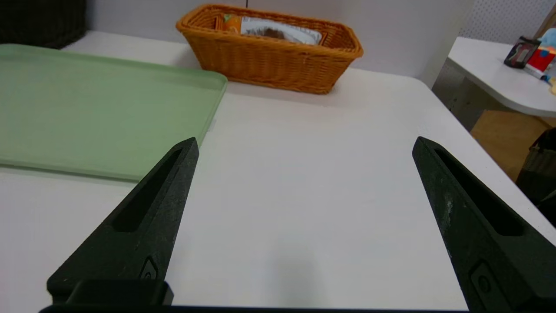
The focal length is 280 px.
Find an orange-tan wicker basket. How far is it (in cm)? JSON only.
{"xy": [269, 60], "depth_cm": 44.2}
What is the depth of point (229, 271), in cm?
21.8
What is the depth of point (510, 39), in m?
1.28
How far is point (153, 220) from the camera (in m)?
0.08
